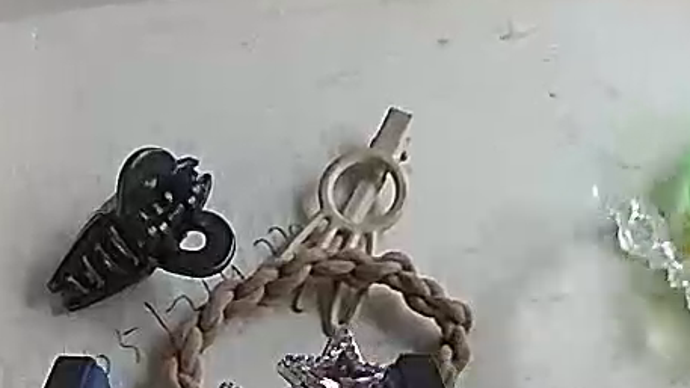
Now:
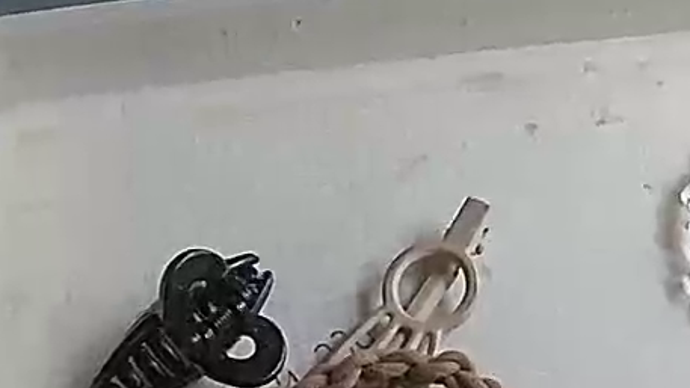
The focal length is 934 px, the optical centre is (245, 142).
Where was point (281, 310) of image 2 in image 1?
[223, 207]
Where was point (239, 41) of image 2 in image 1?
out of view
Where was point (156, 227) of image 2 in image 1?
[97, 138]
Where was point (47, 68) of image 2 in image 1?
out of view
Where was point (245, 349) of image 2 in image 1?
[196, 242]
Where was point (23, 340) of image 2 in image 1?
out of view
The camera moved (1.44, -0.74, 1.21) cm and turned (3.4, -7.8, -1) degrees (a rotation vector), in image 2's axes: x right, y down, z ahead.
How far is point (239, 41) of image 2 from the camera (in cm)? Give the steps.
Same point in image 1: out of view, so can't triangulate
Depth by eye ≈ 22.9 cm
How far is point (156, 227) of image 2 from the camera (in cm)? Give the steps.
Same point in image 1: (97, 138)
Lens distortion: small
Without the rotation = (97, 138) rotated by (-3.4, 7.8, 1) degrees = (225, 192)
Parallax in x = 225 - 156 = 69 px
Pixels from centre = 225 - 245 = -20 px
Depth = (focal length * move right - pixels from centre * move ahead) / parallax = (934 * 1.44 - (-20) * 1.21) / 69 = (1344.96 - (-24.2)) / 69 = 1369.16 / 69 = 19.8 cm
